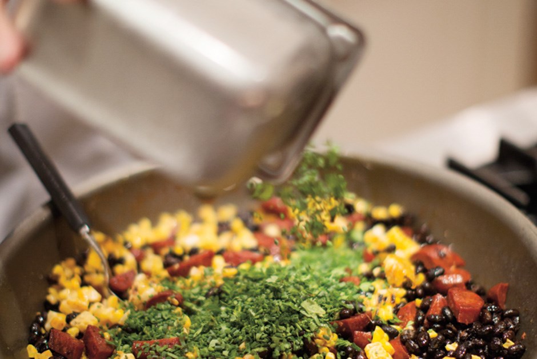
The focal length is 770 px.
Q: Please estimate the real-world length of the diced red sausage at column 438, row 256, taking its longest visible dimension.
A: About 0.033 meters.
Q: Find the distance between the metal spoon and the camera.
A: About 0.492 meters.
